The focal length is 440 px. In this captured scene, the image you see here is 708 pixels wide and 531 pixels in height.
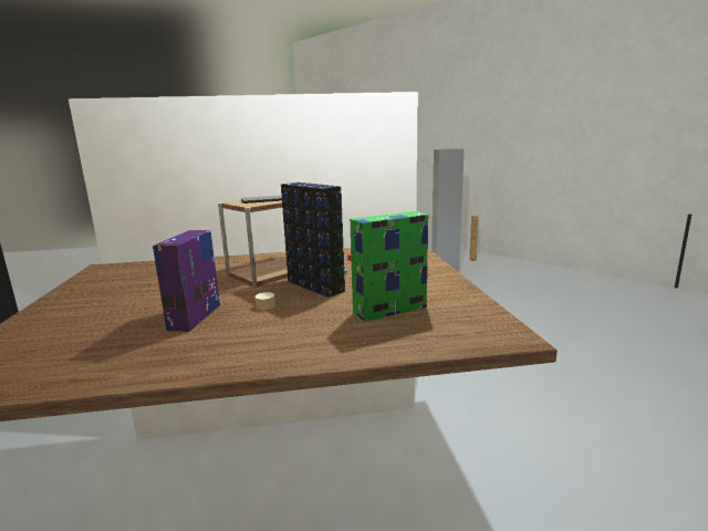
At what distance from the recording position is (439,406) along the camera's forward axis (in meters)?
2.09

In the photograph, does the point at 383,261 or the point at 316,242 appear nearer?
the point at 383,261

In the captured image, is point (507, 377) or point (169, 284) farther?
point (507, 377)

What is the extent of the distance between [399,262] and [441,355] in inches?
10.06

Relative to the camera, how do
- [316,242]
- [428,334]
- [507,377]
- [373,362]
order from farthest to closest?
[507,377] → [316,242] → [428,334] → [373,362]

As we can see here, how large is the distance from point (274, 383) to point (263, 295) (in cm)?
36.2

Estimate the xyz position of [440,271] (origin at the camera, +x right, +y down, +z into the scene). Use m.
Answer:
(0.270, 0.019, 1.374)

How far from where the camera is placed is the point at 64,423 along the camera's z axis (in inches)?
80.79

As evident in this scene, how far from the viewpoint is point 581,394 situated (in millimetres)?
2149

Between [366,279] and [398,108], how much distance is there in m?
0.95

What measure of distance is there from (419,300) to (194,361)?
531 mm

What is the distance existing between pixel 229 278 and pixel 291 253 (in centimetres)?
24.2

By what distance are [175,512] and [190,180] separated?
46.73 inches

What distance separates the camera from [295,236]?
1236 mm

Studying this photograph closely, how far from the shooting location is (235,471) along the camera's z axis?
1720mm

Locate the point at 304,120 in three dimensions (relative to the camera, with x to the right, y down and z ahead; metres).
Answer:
(-0.185, -0.546, 1.656)

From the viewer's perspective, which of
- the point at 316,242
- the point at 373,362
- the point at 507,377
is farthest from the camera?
the point at 507,377

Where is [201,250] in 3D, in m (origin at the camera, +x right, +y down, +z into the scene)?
(-0.362, -0.036, 1.050)

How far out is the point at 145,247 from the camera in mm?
1700

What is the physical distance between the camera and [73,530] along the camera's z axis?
4.863ft

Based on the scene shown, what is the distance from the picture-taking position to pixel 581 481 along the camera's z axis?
161.9 cm

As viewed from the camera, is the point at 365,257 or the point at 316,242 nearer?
the point at 365,257

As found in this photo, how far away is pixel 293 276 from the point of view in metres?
1.29
